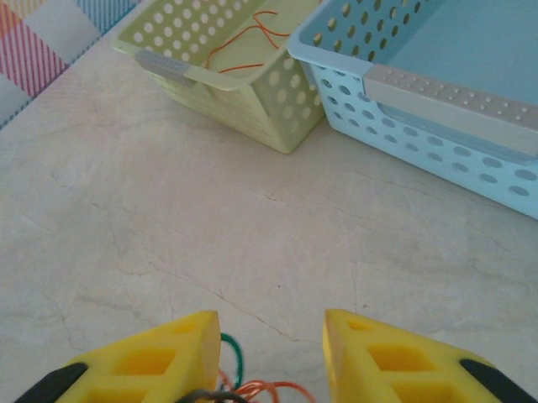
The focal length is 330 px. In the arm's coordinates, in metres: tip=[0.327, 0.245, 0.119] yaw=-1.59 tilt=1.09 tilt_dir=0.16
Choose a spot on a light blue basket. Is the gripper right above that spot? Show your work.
Light blue basket: at (426, 80)
Spot straight below the gripper: (337, 373)
Offset right in the picture: about 0.068 m
Offset up in the picture: about 0.101 m
Picture right, in the arm's axes = (cos(yaw), sin(yaw)) = (cos(-1.59), sin(-1.59)) = (-0.019, -1.000)
Picture up, in the arm's axes = (-sin(yaw), cos(yaw)) = (1.000, -0.019)
Move = offset right * picture right + offset up * picture up = 0.068 * (-0.019, -1.000) + 0.101 * (1.000, -0.019) = (0.100, -0.070) m
Goal = tip + move = (0.327, 0.245) + (0.100, -0.070) = (0.427, 0.175) m
Distance to move = sqrt(0.100^2 + (-0.070)^2) = 0.122 m
Lined up (within 0.02 m)? 0.122 >= 0.02, so no
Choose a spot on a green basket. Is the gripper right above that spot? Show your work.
Green basket: at (267, 102)
Spot straight below the gripper: (337, 373)
Offset right in the picture: about -0.015 m
Offset up in the picture: about 0.153 m
Picture right, in the arm's axes = (cos(yaw), sin(yaw)) = (cos(-1.59), sin(-1.59)) = (-0.019, -1.000)
Picture up, in the arm's axes = (-sin(yaw), cos(yaw)) = (1.000, -0.019)
Move = offset right * picture right + offset up * picture up = -0.015 * (-0.019, -1.000) + 0.153 * (1.000, -0.019) = (0.153, 0.012) m
Goal = tip + move = (0.327, 0.245) + (0.153, 0.012) = (0.480, 0.257) m
Distance to move = sqrt(0.153^2 + 0.012^2) = 0.153 m
Lined up (within 0.02 m)? 0.153 >= 0.02, so no
